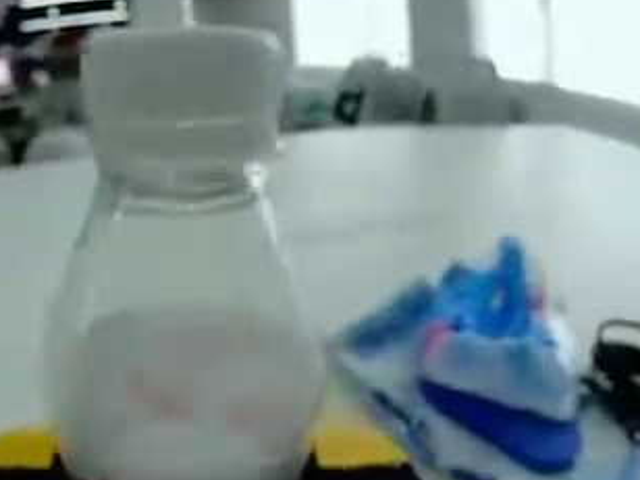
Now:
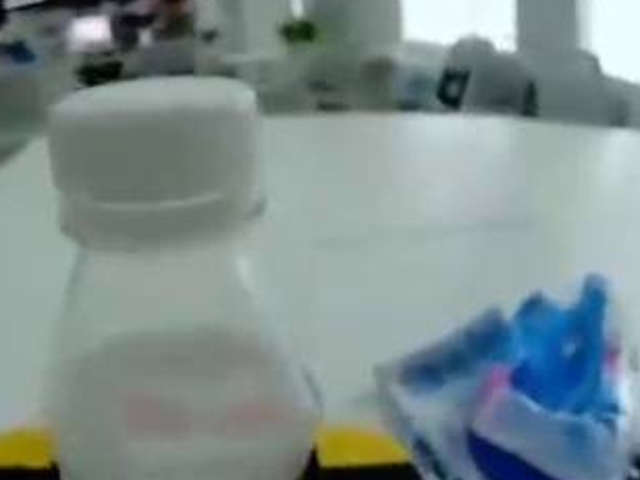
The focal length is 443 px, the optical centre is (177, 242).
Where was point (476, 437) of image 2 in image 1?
[429, 383]
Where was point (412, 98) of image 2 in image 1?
[309, 119]
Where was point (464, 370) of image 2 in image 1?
[404, 334]
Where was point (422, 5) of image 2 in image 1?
[315, 30]
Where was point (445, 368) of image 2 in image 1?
[386, 333]
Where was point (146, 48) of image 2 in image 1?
[44, 91]
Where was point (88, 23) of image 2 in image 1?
out of view
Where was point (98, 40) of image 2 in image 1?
out of view
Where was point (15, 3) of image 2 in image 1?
out of view
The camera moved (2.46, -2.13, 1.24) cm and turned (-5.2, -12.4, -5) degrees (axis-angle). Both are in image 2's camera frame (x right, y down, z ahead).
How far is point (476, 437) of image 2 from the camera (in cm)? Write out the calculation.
Match in image 1: (429, 383)
Lens distortion: too large to triangulate
Estimated depth ≈ 16.0 cm
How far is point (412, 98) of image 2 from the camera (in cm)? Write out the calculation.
Match in image 1: (309, 119)
Lens distortion: too large to triangulate
Estimated depth ≈ 246.2 cm
